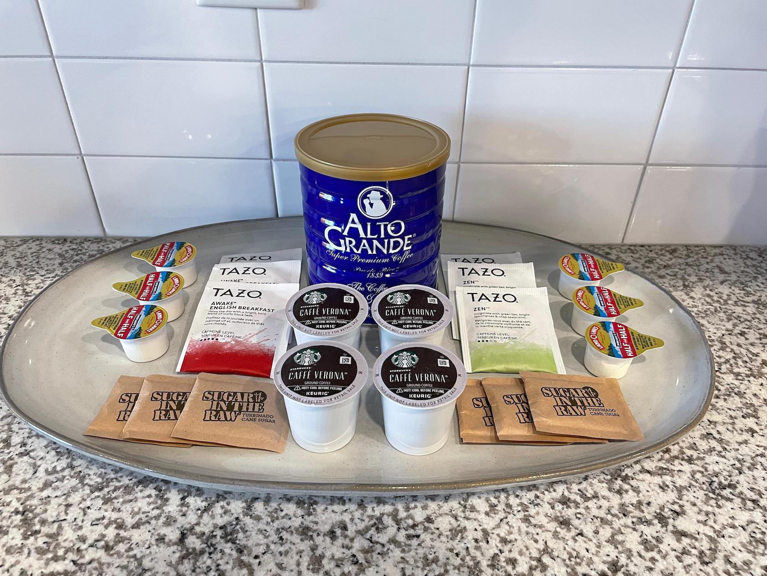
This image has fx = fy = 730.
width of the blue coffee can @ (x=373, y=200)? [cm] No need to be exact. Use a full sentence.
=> Edge to edge, the blue coffee can @ (x=373, y=200) spans 9 centimetres.
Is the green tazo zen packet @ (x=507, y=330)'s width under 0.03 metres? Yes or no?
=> No
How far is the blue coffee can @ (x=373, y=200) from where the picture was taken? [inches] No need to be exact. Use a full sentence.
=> In this image, the depth of the blue coffee can @ (x=373, y=200) is roughly 17 inches.
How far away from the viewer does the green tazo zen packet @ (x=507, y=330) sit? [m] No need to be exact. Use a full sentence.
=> Along the camera's viewing axis, the green tazo zen packet @ (x=507, y=330) is 0.48 metres out.
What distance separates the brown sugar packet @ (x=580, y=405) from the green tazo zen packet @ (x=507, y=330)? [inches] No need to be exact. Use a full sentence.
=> The 3D distance between the brown sugar packet @ (x=580, y=405) and the green tazo zen packet @ (x=507, y=330) comes to 3 inches.
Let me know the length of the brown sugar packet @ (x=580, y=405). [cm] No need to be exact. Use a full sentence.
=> In real life, the brown sugar packet @ (x=580, y=405) is about 7 centimetres long.
